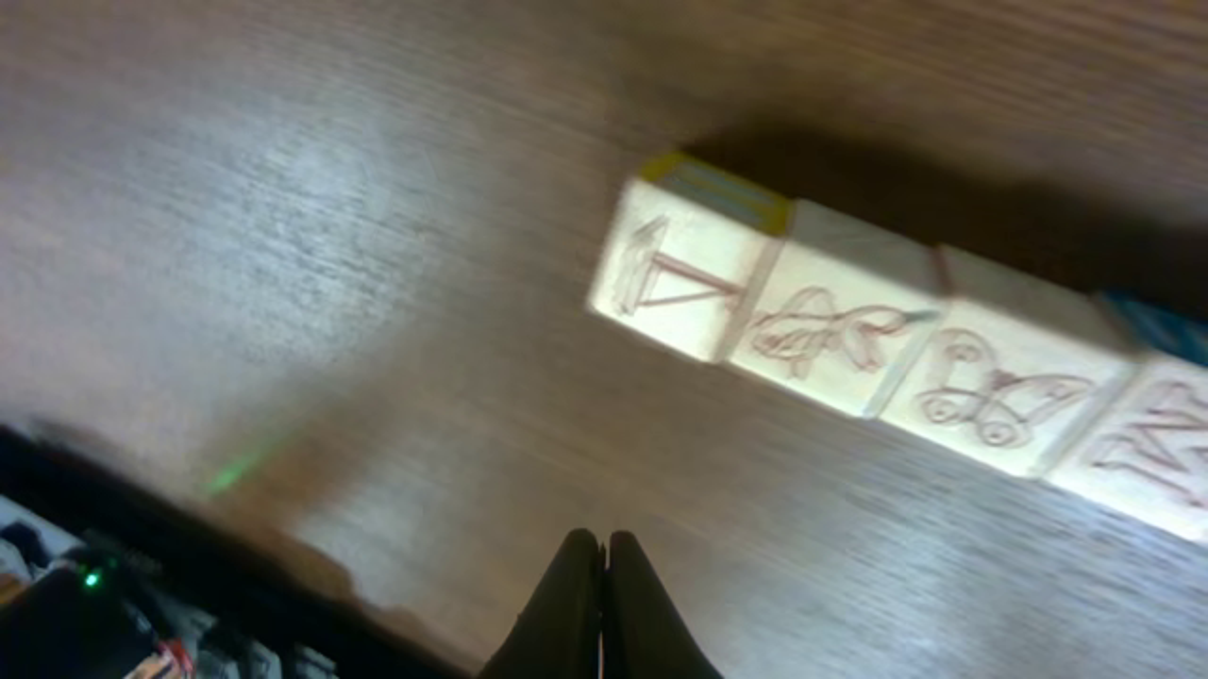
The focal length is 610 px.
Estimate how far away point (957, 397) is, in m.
0.11
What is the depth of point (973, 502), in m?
0.15
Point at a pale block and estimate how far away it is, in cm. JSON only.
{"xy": [850, 302], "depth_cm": 11.0}
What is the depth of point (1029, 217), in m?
0.12
